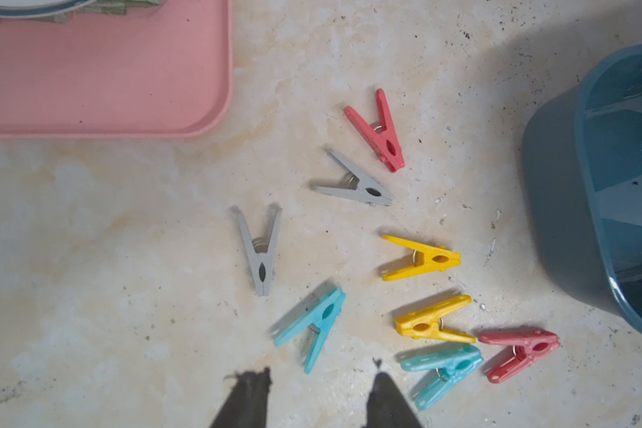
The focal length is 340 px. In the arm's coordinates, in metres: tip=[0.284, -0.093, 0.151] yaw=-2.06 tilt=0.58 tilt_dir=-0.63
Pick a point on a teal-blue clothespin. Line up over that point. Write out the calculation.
Teal-blue clothespin: at (322, 315)
Spot straight below the gripper: (286, 288)
Offset right in the image: about 0.024 m
Offset up in the image: about -0.017 m
Image right, in the arm's axes = (cos(yaw), sin(yaw)) = (cos(-2.06), sin(-2.06)) = (-0.470, -0.883)
Image up, in the arm's axes = (-sin(yaw), cos(yaw)) = (0.883, -0.470)
Move = offset right * image right + offset up * image up = 0.024 * (-0.470, -0.883) + (-0.017) * (0.883, -0.470) = (-0.026, -0.013) m
New position = tip + move = (0.284, -0.093) + (-0.026, -0.013) = (0.258, -0.106) m
Length of the move = sqrt((-0.026)^2 + (-0.013)^2) = 0.029 m
Lined up to begin with (within 0.02 m)? 0.029 >= 0.02, so no
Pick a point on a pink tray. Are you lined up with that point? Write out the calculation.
Pink tray: at (133, 75)
Spot straight below the gripper: (286, 288)
Offset right in the image: about -0.106 m
Offset up in the image: about 0.137 m
Image right, in the arm's axes = (cos(yaw), sin(yaw)) = (cos(-2.06), sin(-2.06)) = (-0.470, -0.883)
Image up, in the arm's axes = (-sin(yaw), cos(yaw)) = (0.883, -0.470)
Move = offset right * image right + offset up * image up = -0.106 * (-0.470, -0.883) + 0.137 * (0.883, -0.470) = (0.171, 0.029) m
New position = tip + move = (0.284, -0.093) + (0.171, 0.029) = (0.455, -0.064) m
Length of the move = sqrt(0.171^2 + 0.029^2) = 0.173 m
Lined up (within 0.02 m)? 0.173 >= 0.02, so no
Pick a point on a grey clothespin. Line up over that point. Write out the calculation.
Grey clothespin: at (366, 191)
Spot straight below the gripper: (286, 288)
Offset right in the image: about 0.053 m
Offset up in the image: about 0.061 m
Image right, in the arm's axes = (cos(yaw), sin(yaw)) = (cos(-2.06), sin(-2.06)) = (-0.470, -0.883)
Image up, in the arm's axes = (-sin(yaw), cos(yaw)) = (0.883, -0.470)
Move = offset right * image right + offset up * image up = 0.053 * (-0.470, -0.883) + 0.061 * (0.883, -0.470) = (0.029, -0.075) m
New position = tip + move = (0.284, -0.093) + (0.029, -0.075) = (0.313, -0.168) m
Length of the move = sqrt(0.029^2 + (-0.075)^2) = 0.080 m
Lined up to begin with (within 0.02 m)? 0.080 >= 0.02, so no
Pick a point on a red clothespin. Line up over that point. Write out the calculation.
Red clothespin: at (383, 140)
Spot straight below the gripper: (286, 288)
Offset right in the image: about 0.066 m
Offset up in the image: about 0.094 m
Image right, in the arm's axes = (cos(yaw), sin(yaw)) = (cos(-2.06), sin(-2.06)) = (-0.470, -0.883)
Image up, in the arm's axes = (-sin(yaw), cos(yaw)) = (0.883, -0.470)
Move = offset right * image right + offset up * image up = 0.066 * (-0.470, -0.883) + 0.094 * (0.883, -0.470) = (0.052, -0.102) m
New position = tip + move = (0.284, -0.093) + (0.052, -0.102) = (0.336, -0.195) m
Length of the move = sqrt(0.052^2 + (-0.102)^2) = 0.114 m
Lined up to begin with (within 0.02 m)? 0.114 >= 0.02, so no
